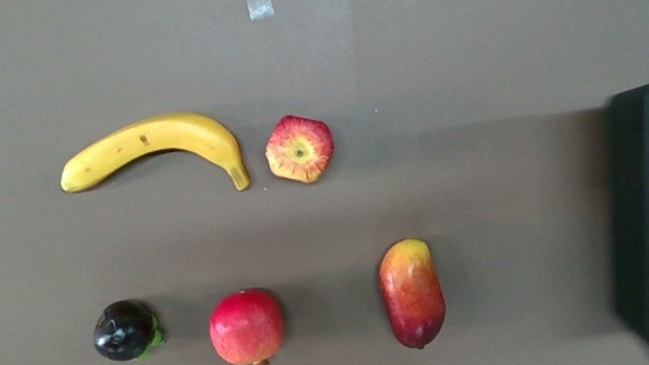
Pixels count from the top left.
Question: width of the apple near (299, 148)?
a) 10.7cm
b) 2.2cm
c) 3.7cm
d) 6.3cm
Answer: d) 6.3cm

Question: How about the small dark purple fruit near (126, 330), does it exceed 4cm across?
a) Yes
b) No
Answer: a) Yes

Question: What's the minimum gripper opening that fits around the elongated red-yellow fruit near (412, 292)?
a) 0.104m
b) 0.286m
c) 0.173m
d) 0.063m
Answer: d) 0.063m

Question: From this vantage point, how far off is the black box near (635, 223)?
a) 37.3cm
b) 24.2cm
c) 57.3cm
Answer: c) 57.3cm

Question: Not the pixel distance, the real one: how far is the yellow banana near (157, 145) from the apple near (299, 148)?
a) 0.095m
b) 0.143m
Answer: b) 0.143m

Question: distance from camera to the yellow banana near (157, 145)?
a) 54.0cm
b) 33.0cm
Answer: a) 54.0cm

